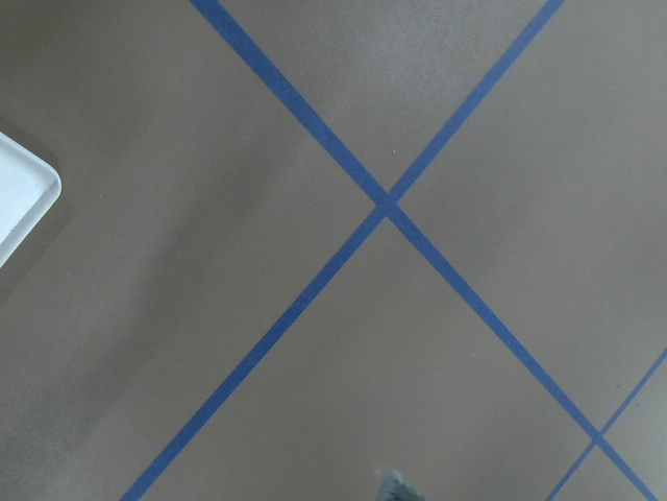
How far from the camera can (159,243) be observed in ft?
0.823

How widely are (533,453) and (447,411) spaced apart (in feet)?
0.456

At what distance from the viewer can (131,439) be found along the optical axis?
278 millimetres

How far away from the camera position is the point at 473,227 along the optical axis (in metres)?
0.342

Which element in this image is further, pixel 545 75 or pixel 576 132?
pixel 576 132

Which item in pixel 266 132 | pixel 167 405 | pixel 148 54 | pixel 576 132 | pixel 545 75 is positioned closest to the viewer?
pixel 148 54

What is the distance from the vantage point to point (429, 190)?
0.316m

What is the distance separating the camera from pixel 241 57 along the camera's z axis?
9.46 inches

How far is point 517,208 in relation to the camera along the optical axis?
1.166 feet

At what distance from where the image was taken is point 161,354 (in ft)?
0.886

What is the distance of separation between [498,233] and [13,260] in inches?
11.80

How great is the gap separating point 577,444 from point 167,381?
0.426m

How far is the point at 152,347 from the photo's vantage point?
267 mm

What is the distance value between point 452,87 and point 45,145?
0.225 meters

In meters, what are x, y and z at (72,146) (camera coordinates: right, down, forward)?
(-0.119, -0.049, 0.220)

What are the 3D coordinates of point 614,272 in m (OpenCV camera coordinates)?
(0.250, 0.017, 0.432)

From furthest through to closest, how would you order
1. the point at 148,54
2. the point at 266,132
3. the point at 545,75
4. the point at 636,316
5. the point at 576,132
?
1. the point at 636,316
2. the point at 576,132
3. the point at 545,75
4. the point at 266,132
5. the point at 148,54

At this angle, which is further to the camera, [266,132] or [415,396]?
[415,396]

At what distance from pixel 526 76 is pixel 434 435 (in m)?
0.278

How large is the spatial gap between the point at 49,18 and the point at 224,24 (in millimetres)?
74

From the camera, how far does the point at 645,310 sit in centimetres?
47.3

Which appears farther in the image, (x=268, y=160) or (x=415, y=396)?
(x=415, y=396)

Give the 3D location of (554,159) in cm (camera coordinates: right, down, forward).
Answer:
(16.2, -6.9, 35.6)
